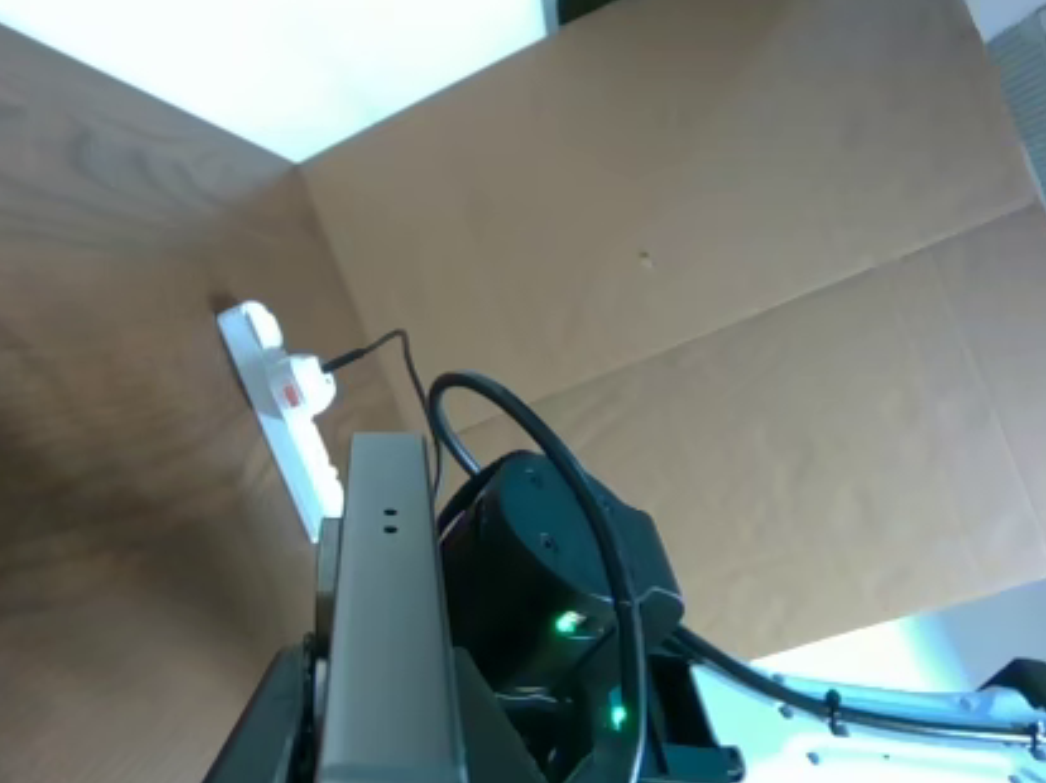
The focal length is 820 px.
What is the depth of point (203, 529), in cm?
53.1
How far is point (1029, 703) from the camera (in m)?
0.358
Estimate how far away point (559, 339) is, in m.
1.027
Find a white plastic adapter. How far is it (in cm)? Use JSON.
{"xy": [289, 387], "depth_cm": 65.1}
